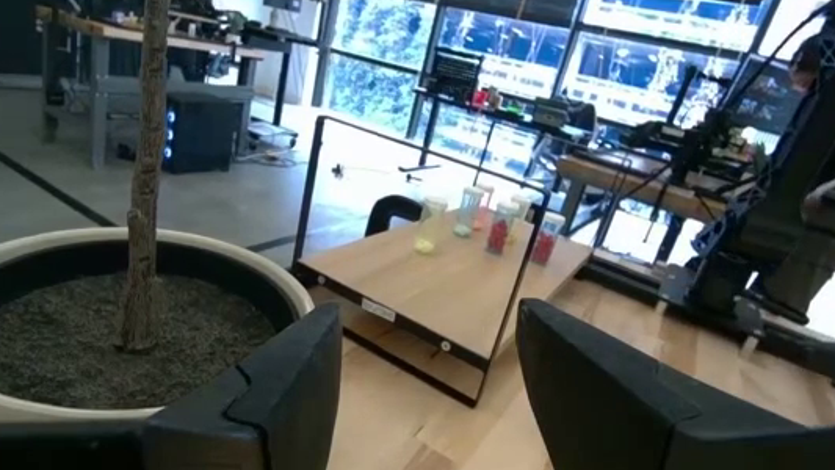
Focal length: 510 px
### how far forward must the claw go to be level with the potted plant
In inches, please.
2.5 inches.

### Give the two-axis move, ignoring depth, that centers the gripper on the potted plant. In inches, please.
Left: 5.1 inches; down: 1.6 inches.

